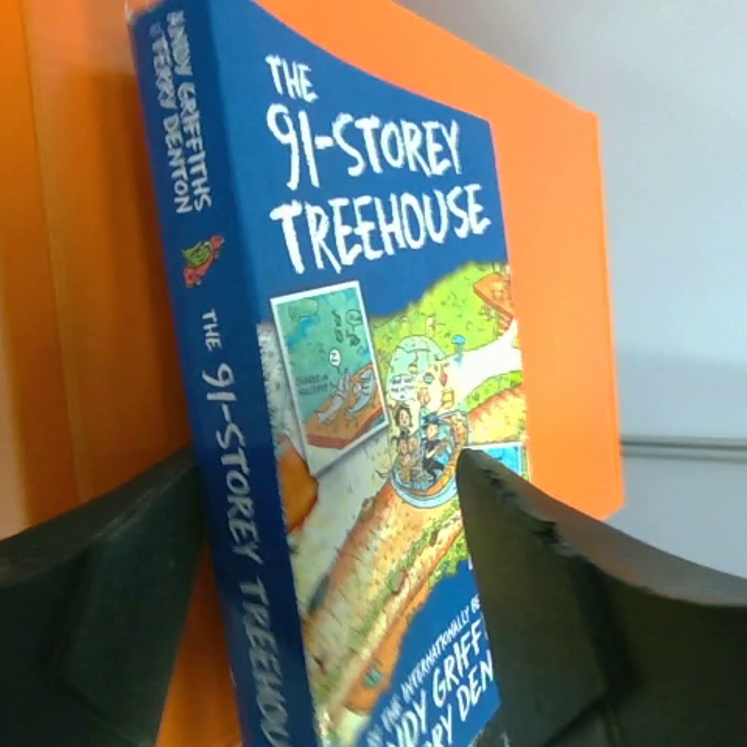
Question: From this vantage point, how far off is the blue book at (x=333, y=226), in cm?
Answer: 14.0 cm.

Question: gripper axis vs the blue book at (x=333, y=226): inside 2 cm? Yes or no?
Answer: No.

